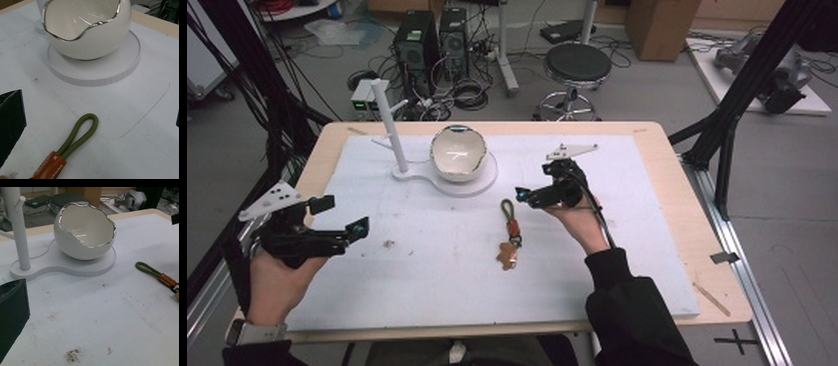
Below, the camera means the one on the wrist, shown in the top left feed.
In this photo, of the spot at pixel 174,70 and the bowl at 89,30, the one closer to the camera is the bowl at 89,30.
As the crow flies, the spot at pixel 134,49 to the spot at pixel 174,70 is 7.0 centimetres.
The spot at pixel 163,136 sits 19.1 centimetres from the camera.
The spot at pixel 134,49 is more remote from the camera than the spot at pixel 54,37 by 5.8 centimetres.
